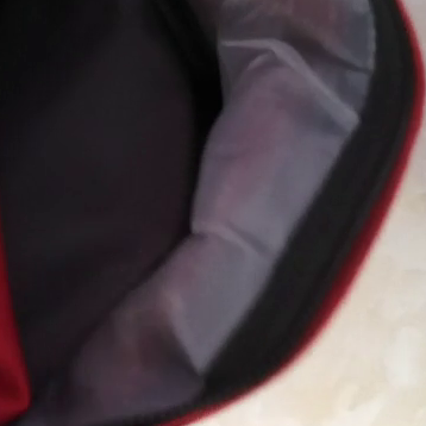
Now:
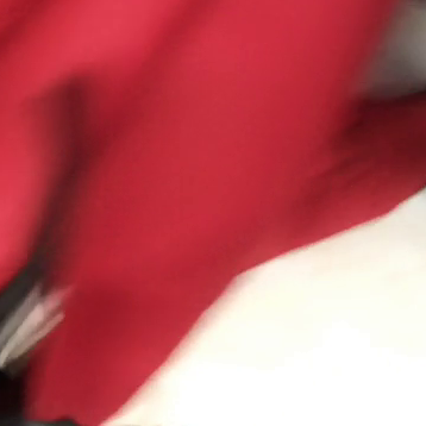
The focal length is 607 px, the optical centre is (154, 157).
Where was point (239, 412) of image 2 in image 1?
out of view
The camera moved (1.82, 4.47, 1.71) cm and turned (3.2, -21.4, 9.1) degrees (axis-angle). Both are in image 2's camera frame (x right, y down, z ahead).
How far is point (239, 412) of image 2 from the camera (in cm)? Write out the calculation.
Same point in image 1: out of view, so can't triangulate
Estimated depth: about 21.0 cm
